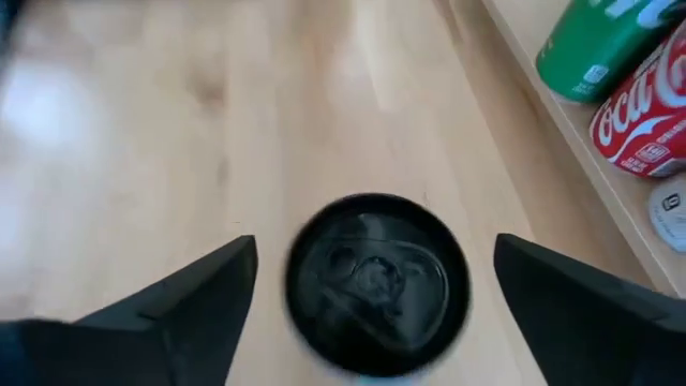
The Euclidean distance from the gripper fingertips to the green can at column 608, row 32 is 221 mm.
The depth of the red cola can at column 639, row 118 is 206 mm.
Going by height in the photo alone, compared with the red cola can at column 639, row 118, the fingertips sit lower.
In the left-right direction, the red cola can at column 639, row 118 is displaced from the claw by 166 mm right.
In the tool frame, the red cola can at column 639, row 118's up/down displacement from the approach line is 25 mm up.
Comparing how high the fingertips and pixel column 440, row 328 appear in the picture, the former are higher.
